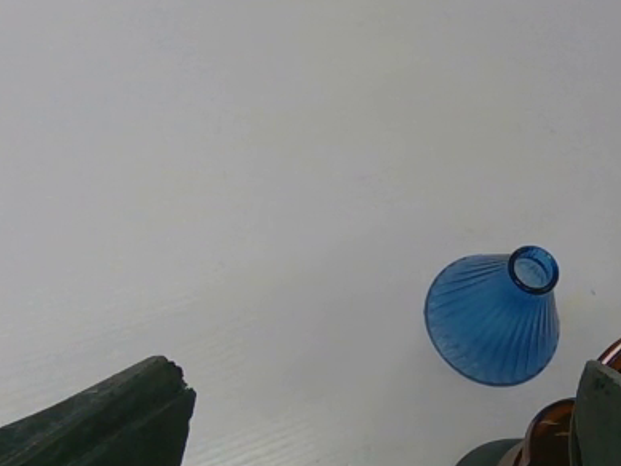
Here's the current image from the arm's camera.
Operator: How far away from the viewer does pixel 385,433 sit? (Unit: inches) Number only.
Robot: 16.4
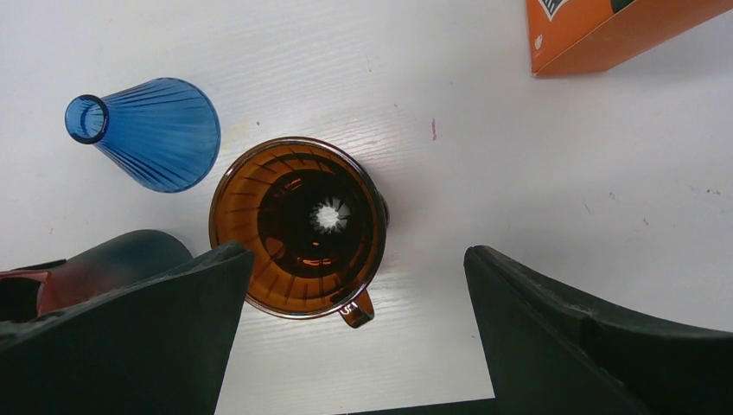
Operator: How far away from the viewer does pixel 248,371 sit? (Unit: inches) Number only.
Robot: 12.4
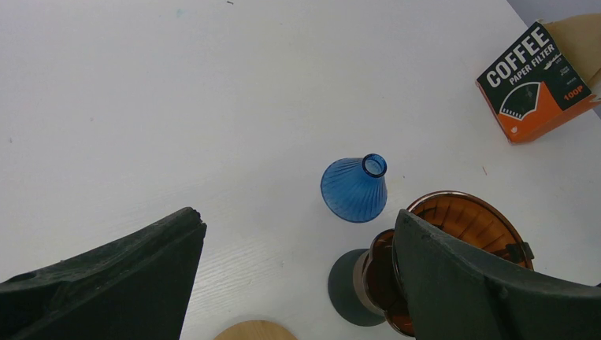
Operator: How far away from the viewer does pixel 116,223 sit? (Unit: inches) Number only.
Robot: 15.8
